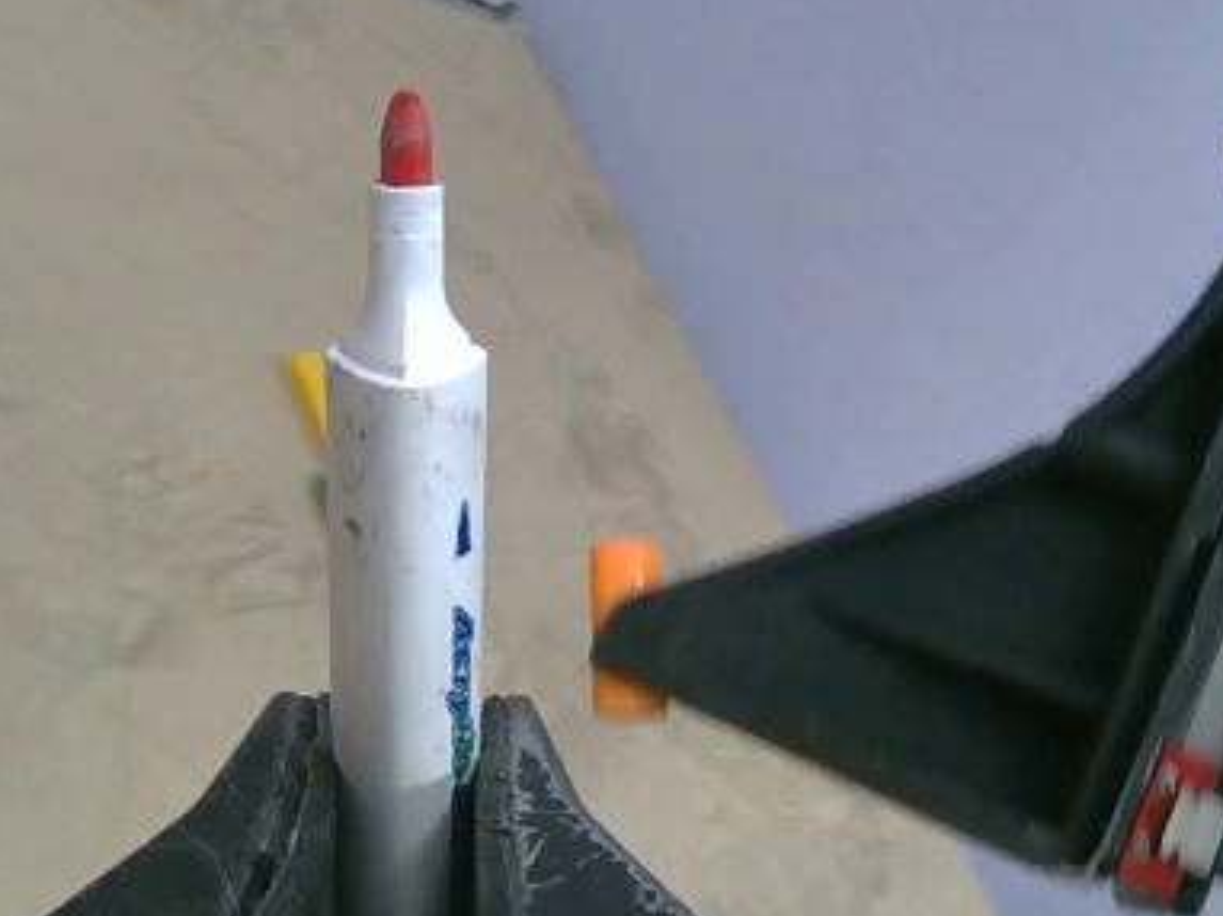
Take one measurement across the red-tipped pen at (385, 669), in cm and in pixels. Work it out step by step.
Actual size ≈ 1.2 cm
Edges: (331, 669), (478, 669)
Size in the image = 478 - 331 = 147 px
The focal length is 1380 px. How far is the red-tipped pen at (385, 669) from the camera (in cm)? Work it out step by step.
Depth = focal length · actual size / size in the image = 1380 · 1.2 / 147 = 11.3 cm
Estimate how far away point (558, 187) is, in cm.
78.1
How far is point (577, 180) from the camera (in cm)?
80.8
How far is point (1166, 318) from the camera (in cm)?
69.6
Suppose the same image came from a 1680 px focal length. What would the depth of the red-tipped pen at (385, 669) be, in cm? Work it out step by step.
Depth = focal length · actual size / size in the image = 1680 · 1.2 / 147 = 13.7 cm
